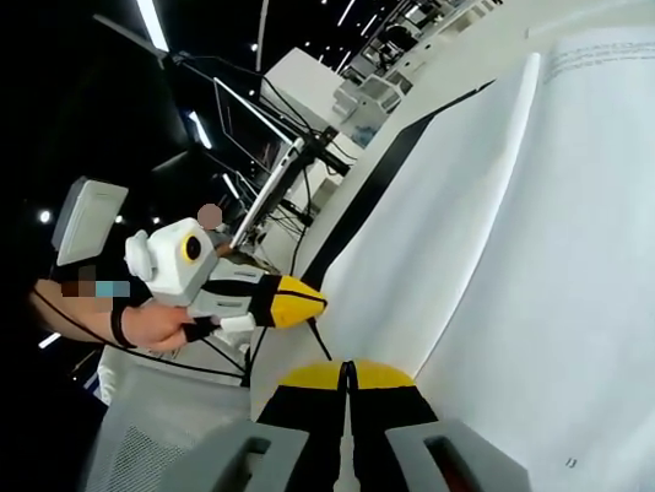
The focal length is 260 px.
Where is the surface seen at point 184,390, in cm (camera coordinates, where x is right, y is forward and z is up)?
(-18.4, 25.3, -18.1)

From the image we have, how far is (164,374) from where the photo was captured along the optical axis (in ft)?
0.853

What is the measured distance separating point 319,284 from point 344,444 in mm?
196

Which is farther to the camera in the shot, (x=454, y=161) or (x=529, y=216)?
(x=454, y=161)

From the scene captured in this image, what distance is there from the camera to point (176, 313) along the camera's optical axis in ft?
0.734

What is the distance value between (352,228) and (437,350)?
8.75 inches

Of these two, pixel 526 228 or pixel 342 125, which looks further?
pixel 342 125

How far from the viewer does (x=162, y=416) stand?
20.0 cm

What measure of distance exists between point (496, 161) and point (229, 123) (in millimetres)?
681

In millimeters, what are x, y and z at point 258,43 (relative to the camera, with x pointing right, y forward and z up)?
(-1118, 2972, 3099)

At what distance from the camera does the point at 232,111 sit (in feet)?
1.723

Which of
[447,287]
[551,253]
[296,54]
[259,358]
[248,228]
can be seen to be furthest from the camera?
[296,54]

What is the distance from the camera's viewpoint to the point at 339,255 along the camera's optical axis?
0.913ft

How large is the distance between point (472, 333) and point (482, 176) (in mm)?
98

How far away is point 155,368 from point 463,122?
1.513 ft

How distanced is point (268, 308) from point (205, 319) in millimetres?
64

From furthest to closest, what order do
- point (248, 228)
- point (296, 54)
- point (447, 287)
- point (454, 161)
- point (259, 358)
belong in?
point (296, 54) > point (248, 228) > point (259, 358) > point (454, 161) > point (447, 287)

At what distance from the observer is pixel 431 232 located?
0.152 m

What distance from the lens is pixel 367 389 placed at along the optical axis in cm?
7.9

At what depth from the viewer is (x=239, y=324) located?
0.213 meters

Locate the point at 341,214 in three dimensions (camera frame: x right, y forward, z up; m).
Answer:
(0.021, 0.395, 0.049)

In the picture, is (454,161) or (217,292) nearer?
(454,161)

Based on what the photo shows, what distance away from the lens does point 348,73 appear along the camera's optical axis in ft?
14.393
